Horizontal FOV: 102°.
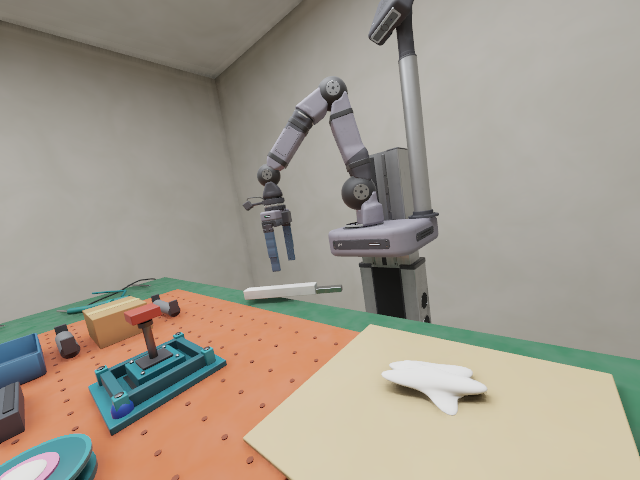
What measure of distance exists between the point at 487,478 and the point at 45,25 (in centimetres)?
317.2

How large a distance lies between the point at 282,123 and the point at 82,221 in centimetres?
180.2

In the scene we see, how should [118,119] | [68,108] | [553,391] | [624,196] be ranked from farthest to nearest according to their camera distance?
[118,119]
[68,108]
[624,196]
[553,391]

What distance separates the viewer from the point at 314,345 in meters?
0.519

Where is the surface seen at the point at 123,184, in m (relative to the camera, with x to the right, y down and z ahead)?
(-1.689, -0.477, 2.236)

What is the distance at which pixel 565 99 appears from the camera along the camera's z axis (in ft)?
3.969

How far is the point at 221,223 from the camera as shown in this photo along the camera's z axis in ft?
9.520

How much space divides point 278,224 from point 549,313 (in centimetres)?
157.1

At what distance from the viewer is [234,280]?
118.16 inches

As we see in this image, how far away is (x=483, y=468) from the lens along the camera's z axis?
0.805 feet

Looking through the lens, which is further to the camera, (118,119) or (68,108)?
(118,119)

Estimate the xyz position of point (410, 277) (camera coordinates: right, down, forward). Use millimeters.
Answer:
(303, 126, 871)

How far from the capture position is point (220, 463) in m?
0.299

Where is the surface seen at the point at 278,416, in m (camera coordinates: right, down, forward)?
(-0.055, 0.235, 0.346)

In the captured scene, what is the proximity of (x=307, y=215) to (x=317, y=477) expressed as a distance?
2197 mm

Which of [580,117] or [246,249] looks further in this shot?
[246,249]

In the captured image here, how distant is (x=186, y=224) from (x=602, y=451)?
2.890m

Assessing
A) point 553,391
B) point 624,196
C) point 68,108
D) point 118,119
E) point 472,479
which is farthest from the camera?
point 118,119

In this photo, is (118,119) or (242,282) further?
(242,282)

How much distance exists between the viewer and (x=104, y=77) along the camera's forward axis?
7.088 feet

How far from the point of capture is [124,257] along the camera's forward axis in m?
2.226

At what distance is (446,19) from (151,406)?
2042 mm

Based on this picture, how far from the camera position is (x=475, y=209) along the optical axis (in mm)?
1532
